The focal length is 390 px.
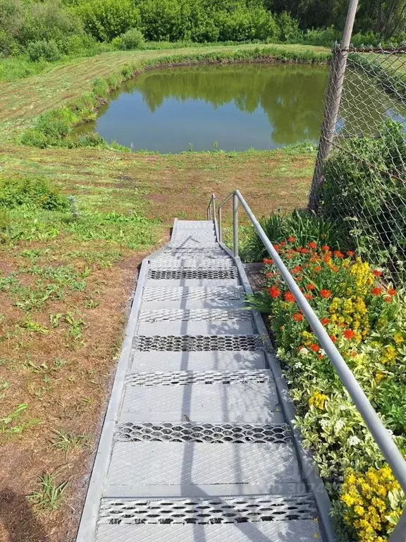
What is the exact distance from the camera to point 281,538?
1.66m

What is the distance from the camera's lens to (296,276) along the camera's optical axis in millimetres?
3162

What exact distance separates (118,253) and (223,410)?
3111 millimetres

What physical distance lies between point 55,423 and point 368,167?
3.38 m

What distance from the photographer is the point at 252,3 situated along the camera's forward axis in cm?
4103

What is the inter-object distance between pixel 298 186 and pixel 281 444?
30.1ft

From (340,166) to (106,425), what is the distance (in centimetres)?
326

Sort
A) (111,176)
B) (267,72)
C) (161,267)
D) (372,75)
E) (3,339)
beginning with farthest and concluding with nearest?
1. (267,72)
2. (111,176)
3. (161,267)
4. (372,75)
5. (3,339)

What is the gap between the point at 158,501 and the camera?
1821 mm

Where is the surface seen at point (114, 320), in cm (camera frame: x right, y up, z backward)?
(-79, -44, -343)

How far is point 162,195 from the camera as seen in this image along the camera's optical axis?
10023 millimetres

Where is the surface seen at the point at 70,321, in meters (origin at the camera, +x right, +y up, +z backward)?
(-1.15, -0.44, -3.34)

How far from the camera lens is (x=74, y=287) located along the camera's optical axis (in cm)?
389

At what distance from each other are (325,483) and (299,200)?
8.36 meters

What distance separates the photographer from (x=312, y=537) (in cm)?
167

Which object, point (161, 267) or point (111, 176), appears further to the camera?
point (111, 176)

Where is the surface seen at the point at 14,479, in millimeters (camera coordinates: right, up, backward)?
(-1010, -1115, -2066)

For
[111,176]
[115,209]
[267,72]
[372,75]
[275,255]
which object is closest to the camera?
[275,255]

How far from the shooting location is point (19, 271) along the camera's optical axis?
13.8 ft

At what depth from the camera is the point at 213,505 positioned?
179 cm

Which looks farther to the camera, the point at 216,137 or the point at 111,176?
the point at 216,137

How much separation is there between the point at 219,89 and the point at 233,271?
2466 cm
